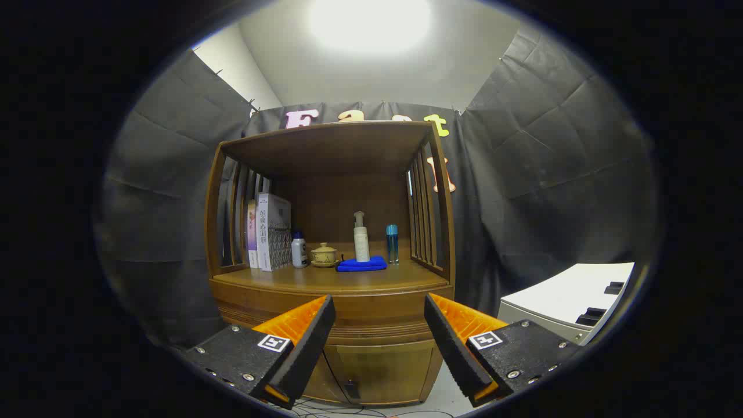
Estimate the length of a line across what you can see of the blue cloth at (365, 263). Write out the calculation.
Physical span ≈ 13.6 cm
Endpoints: (337, 265), (386, 262)
Apparent span = √((386 − 337)² + (265 − 262)²) = 49 px
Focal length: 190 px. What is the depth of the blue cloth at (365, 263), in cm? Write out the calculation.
Distance from the camera = focal length × physical span / apparent span = 190 × 13.6 / 49 = 52.7 cm
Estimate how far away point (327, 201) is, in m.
0.69
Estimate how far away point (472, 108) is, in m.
1.11
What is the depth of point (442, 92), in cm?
181.3
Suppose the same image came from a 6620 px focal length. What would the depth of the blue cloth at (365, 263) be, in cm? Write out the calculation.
Distance from the camera = focal length × physical span / apparent span = 6620 × 13.6 / 49 = 1837.4 cm
